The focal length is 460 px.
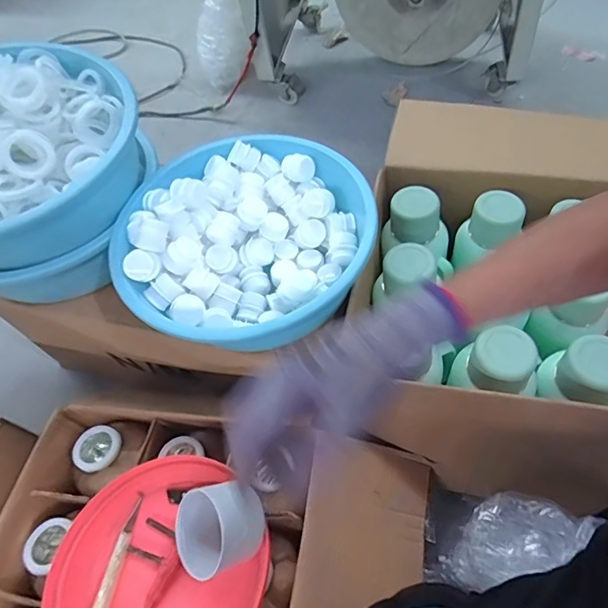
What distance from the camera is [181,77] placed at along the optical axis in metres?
1.59

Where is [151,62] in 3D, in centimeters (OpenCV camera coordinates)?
(-51.8, -84.7, 167.6)

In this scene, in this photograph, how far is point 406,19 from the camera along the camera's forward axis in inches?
50.39

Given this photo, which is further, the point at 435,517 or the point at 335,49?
the point at 335,49

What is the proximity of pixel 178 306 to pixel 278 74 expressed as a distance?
40.01 inches

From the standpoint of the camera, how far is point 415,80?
1.43 m

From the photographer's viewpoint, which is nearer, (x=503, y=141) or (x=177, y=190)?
(x=177, y=190)

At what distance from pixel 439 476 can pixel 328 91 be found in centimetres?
120.1

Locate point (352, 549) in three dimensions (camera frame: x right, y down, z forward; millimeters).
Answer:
(64, 302, 584)

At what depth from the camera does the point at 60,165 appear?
0.69 meters

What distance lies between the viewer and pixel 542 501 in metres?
0.59

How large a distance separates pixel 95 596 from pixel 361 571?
0.30 meters

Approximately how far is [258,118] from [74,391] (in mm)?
927

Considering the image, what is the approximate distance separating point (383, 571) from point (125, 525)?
31.5cm

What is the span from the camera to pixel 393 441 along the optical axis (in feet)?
2.13

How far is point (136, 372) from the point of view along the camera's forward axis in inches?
34.60

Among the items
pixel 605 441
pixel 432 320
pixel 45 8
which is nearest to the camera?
pixel 432 320

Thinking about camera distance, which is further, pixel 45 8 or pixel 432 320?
pixel 45 8

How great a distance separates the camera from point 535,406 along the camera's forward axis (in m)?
0.55

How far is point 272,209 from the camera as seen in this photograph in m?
0.75

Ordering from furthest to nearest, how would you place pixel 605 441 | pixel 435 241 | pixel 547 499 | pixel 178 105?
pixel 178 105
pixel 435 241
pixel 547 499
pixel 605 441

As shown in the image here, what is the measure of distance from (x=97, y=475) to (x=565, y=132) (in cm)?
94.7

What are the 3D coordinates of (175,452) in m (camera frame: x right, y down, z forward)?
(-0.159, 0.189, 0.633)
